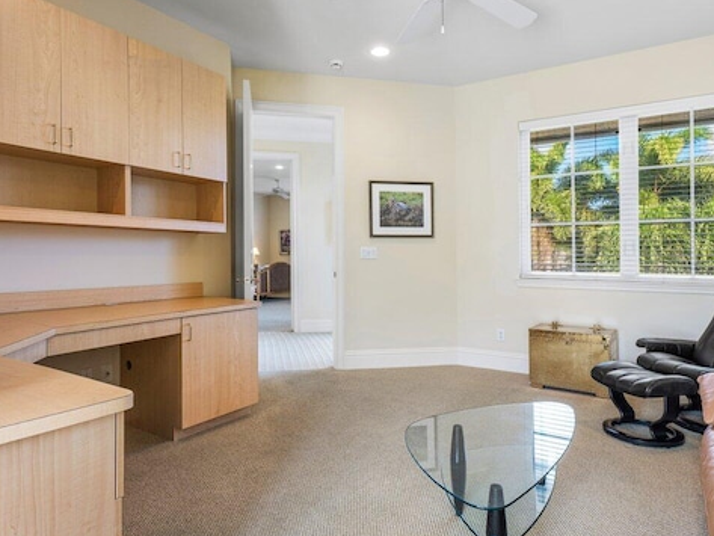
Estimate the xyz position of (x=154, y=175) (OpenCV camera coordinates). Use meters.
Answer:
(-1.32, -0.60, 2.95)

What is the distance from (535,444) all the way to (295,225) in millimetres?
4999

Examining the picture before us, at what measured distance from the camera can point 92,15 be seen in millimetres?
2656

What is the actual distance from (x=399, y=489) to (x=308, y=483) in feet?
1.40

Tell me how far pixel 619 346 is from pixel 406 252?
195 centimetres

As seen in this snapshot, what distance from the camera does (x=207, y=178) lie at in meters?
3.01

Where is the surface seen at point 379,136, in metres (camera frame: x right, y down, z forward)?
(0.21, -1.24, 4.25)

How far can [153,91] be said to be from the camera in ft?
8.77

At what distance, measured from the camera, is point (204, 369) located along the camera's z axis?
267cm

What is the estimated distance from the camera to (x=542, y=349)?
3624 mm

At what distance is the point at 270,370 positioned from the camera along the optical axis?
166 inches

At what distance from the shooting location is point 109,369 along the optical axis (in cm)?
288

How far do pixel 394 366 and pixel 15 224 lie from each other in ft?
10.1

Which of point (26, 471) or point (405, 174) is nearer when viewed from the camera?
point (26, 471)

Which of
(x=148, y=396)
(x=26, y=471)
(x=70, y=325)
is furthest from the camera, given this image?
(x=148, y=396)

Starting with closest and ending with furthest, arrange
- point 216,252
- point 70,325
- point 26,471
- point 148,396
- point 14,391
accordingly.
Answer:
point 26,471 → point 14,391 → point 70,325 → point 148,396 → point 216,252

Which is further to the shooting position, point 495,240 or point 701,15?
point 495,240

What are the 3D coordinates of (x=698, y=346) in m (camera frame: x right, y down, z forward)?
(2.28, 0.52, 3.01)

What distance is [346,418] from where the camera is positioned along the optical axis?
2981 millimetres

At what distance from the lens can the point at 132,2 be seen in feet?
9.33

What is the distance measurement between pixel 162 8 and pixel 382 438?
3.06 metres

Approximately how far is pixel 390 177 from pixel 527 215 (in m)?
1.31

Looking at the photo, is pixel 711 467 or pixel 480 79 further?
pixel 480 79
